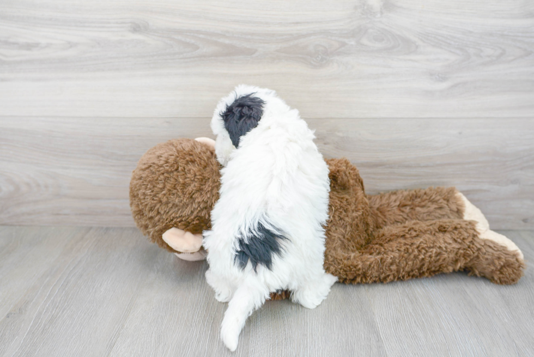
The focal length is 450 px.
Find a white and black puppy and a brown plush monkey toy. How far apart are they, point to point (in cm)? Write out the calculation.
White and black puppy: pixel (266, 207), depth ≈ 54.9 cm
Brown plush monkey toy: pixel (347, 228), depth ≈ 65.1 cm
Offset in the image plane ≈ 12.2 cm
Depth offset = 65.1 - 54.9 = 10.2 cm
Total distance = √(offset in the image plane² + depth offset²) = √(12.2² + 10.2²) = 15.9 cm
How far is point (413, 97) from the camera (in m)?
0.715
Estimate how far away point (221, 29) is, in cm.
68.9
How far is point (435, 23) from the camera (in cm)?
68.4
